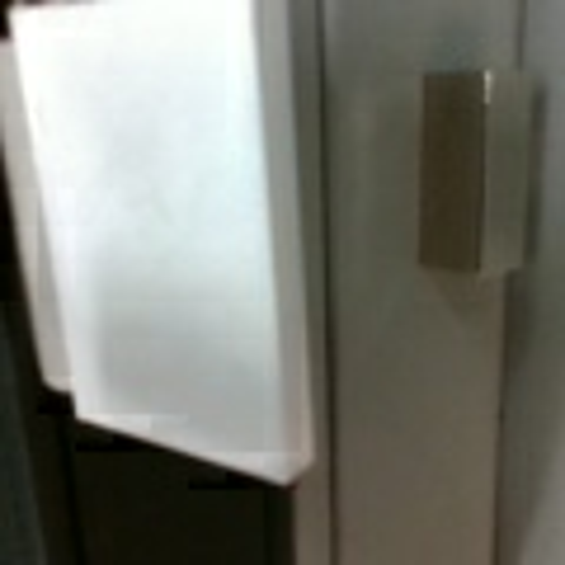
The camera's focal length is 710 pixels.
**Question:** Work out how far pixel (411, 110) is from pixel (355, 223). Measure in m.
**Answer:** 0.024

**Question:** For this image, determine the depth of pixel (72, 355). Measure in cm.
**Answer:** 8.1

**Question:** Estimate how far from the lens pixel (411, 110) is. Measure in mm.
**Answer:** 129

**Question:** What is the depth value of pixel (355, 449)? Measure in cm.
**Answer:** 13.6

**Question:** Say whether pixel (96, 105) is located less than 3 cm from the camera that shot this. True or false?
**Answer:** false

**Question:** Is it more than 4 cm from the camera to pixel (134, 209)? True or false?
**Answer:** true

